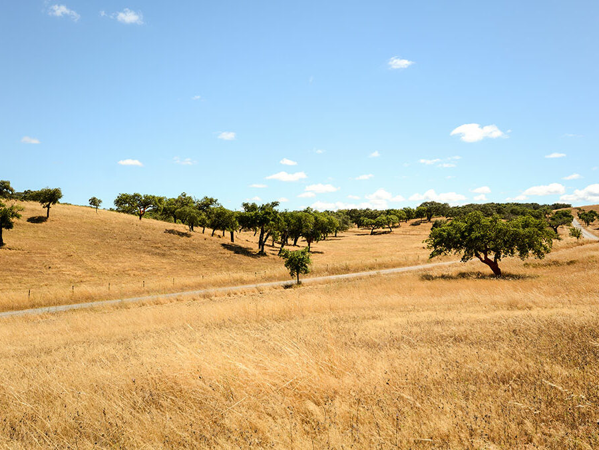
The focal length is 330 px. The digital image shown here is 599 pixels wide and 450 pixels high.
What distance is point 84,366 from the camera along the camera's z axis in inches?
282

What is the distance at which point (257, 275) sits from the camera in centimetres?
4177

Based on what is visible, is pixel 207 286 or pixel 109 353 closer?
pixel 109 353

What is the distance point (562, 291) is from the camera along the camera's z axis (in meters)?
16.4

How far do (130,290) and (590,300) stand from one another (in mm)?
34819

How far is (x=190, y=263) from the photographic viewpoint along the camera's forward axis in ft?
179

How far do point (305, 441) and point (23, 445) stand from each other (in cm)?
360

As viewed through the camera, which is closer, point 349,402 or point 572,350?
point 349,402

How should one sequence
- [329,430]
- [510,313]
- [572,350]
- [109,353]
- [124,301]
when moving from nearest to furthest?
[329,430], [572,350], [109,353], [510,313], [124,301]

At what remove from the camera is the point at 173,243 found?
64579 mm

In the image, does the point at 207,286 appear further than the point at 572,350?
Yes

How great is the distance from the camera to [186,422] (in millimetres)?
4467

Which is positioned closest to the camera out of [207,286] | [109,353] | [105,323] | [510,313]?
[109,353]

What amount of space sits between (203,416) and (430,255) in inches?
1279

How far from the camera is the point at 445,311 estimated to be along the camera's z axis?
12.7 m

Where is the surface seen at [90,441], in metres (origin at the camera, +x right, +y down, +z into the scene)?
(-2.74, 2.84, 4.27)

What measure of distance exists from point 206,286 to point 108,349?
26222 millimetres

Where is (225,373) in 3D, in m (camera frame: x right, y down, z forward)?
(-1.31, 2.64, 5.78)

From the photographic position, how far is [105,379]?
240 inches

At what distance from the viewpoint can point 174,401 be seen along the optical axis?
513cm

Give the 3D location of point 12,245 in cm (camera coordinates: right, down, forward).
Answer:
(-4492, 319, 5085)

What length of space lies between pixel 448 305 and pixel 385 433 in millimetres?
11532

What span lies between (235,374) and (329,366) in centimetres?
172
